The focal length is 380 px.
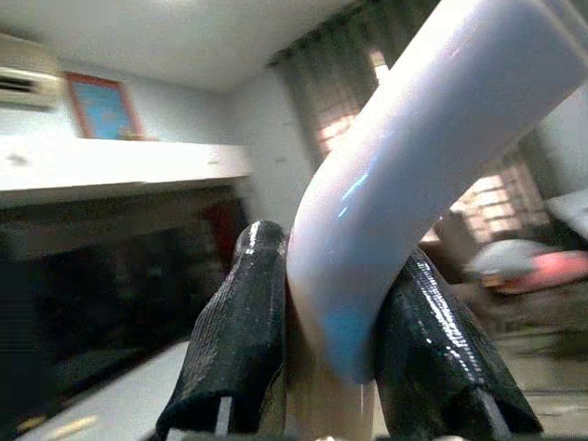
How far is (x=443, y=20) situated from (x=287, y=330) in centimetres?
6.1

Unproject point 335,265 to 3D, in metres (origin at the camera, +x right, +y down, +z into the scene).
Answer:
(0.007, 0.008, 0.065)

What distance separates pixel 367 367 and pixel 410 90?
52mm

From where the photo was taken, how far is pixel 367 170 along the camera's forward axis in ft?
0.203

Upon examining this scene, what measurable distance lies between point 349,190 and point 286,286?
0.022 m

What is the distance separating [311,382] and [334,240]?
0.030 metres

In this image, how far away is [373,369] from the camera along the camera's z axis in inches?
2.85

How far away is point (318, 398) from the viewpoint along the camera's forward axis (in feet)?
0.246

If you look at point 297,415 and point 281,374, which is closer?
point 281,374

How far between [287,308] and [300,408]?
0.022 m

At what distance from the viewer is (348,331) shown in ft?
0.225

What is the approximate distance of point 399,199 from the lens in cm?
6.2

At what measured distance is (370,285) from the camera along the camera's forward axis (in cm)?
6.5

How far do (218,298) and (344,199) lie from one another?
26 millimetres

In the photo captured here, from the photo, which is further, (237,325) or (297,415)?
(297,415)

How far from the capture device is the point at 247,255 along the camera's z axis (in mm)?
68

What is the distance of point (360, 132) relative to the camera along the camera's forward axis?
6.5 centimetres

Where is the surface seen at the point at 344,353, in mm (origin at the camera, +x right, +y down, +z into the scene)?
(9, 25, 71)

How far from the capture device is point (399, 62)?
0.066 meters

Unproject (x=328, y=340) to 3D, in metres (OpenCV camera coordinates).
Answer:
(0.006, 0.022, 0.070)
